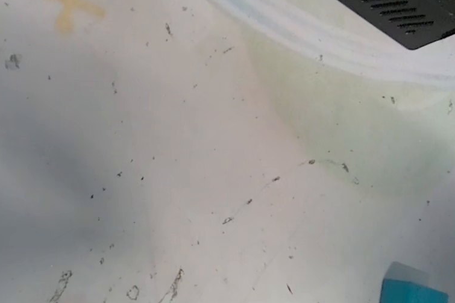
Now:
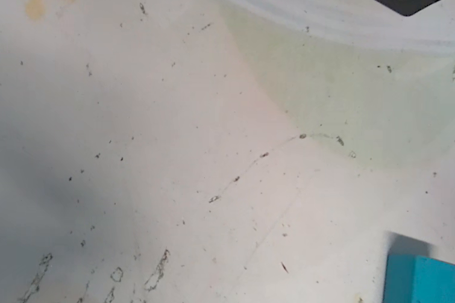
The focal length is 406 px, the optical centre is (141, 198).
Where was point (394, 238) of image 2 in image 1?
[389, 263]
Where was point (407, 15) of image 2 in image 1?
[411, 49]
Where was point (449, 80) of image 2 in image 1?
[445, 113]
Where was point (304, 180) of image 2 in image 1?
[311, 204]
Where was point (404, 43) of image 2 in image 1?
[407, 75]
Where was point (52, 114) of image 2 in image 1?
[77, 130]
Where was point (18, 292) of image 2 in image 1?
out of view
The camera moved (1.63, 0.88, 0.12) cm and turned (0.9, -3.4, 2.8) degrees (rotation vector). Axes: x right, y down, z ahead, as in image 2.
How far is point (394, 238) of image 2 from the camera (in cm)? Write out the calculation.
Same point in image 1: (389, 263)
Lens distortion: small, but non-square pixels can throw off triangulation
Depth by eye ≈ 19.2 cm
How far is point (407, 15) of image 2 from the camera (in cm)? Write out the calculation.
Same point in image 1: (411, 49)
Lens distortion: small, but non-square pixels can throw off triangulation
Depth by eye ≈ 20.1 cm
